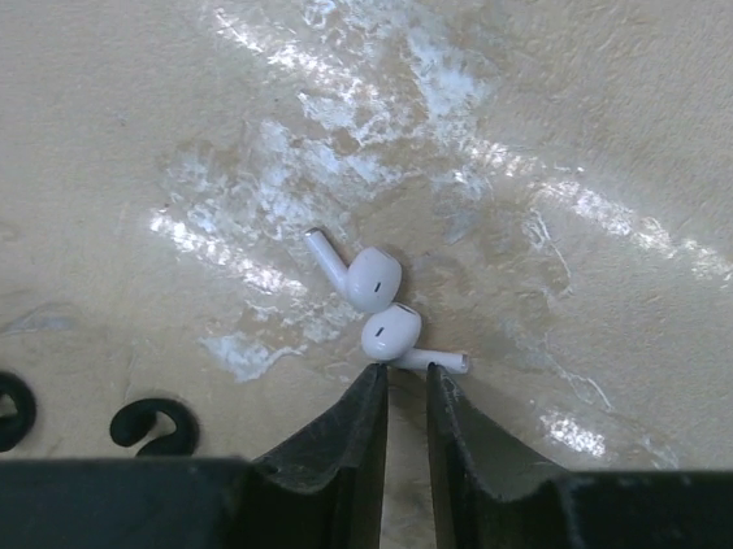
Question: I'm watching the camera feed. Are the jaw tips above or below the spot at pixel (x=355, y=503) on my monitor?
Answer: Above

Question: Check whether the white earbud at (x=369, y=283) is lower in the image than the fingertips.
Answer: No

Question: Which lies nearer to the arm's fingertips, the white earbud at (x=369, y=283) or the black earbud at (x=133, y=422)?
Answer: The white earbud

